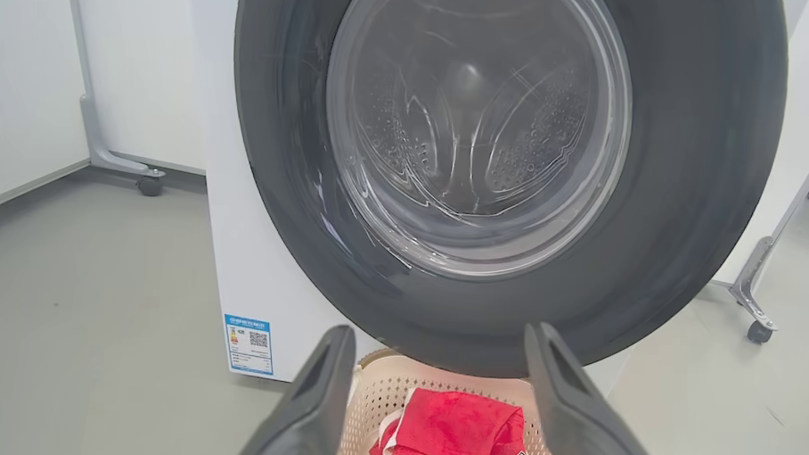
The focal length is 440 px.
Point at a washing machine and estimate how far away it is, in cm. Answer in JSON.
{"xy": [493, 111], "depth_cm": 47.0}
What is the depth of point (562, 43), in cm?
41.4
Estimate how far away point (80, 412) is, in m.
0.512
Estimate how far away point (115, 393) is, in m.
0.547
